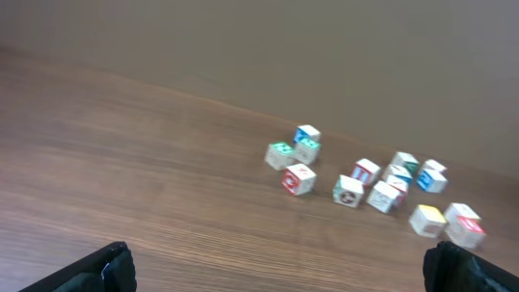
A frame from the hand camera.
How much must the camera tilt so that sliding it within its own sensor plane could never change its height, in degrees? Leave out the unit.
61
